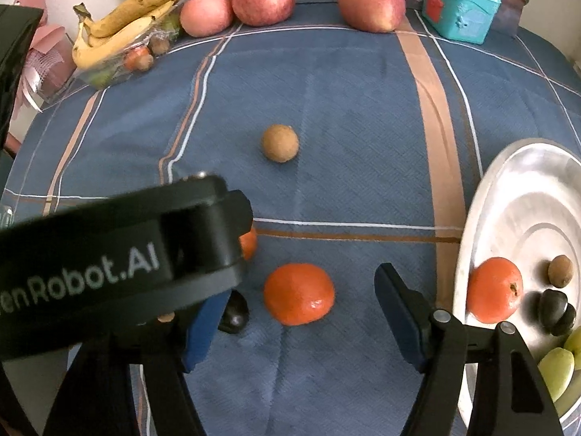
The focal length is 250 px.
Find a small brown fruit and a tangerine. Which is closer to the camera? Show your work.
Small brown fruit: at (281, 144), depth ≈ 16.1 cm
Tangerine: at (298, 292), depth ≈ 11.8 cm
Comparison: 11.8 < 16.1
Answer: tangerine
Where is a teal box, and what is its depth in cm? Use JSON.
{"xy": [449, 14], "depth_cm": 19.1}
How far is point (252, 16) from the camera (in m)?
0.239
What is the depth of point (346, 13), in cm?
21.8
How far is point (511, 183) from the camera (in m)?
0.138
